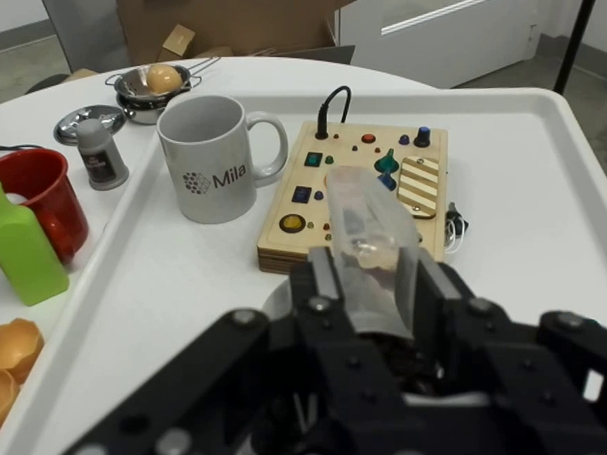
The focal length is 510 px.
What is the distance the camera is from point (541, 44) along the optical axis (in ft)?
8.97

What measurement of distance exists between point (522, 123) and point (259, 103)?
1.019 feet

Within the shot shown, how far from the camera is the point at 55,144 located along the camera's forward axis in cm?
61.8

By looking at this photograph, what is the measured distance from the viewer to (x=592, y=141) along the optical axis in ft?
7.21

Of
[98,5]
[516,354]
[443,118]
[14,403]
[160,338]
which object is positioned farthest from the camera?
[98,5]

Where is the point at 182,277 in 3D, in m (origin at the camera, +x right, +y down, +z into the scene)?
(-0.110, 0.045, 0.454)

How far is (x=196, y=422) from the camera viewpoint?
0.09m

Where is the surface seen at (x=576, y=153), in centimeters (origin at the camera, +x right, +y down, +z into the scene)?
(27.6, -7.5, 53.7)

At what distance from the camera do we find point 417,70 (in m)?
2.28

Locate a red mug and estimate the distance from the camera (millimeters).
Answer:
(50,191), 426 millimeters

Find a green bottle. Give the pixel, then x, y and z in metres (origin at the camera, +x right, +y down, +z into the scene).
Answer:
[23,242], at (-0.227, 0.012, 0.399)

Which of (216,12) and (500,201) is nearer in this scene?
(500,201)

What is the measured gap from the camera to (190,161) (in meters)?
0.45

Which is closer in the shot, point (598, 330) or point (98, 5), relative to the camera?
point (598, 330)

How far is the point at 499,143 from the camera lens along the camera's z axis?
584mm

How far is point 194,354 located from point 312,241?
329mm

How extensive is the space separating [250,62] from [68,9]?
43.3 cm

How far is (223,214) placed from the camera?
0.49 metres

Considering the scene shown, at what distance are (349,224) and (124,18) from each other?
99.8cm
